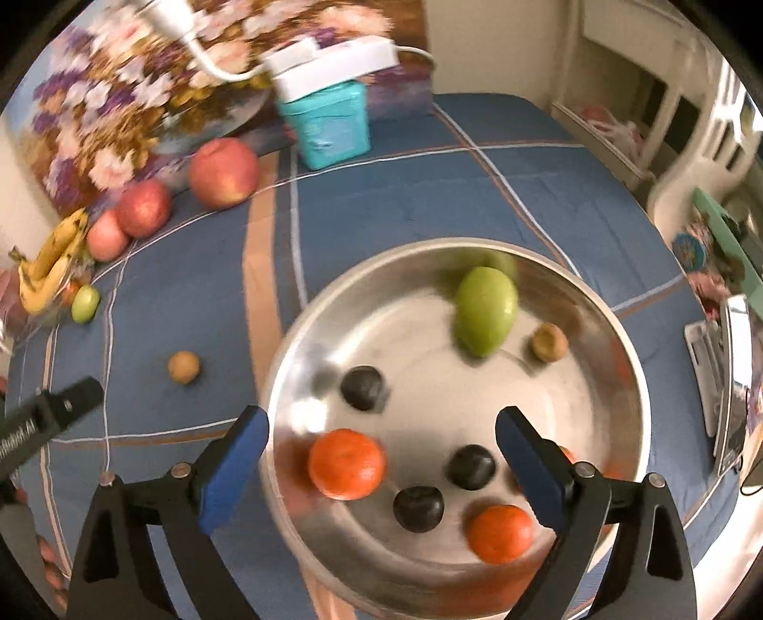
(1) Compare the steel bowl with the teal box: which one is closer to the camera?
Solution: Looking at the steel bowl and the teal box, the camera sits closer to the steel bowl.
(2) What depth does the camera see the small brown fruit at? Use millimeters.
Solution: The estimated depth of the small brown fruit from the camera is 156 mm.
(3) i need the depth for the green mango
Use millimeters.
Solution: By my estimate, the green mango is 158 mm from the camera.
